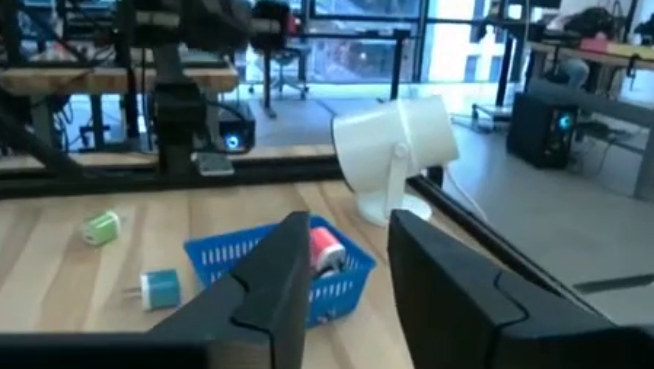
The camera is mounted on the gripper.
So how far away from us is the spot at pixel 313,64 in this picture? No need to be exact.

14 feet

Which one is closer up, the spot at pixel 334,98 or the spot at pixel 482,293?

the spot at pixel 482,293

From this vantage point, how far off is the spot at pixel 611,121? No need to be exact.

11 feet

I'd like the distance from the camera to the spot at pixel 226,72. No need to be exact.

5 feet

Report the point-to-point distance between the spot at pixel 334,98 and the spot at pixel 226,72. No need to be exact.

9 feet

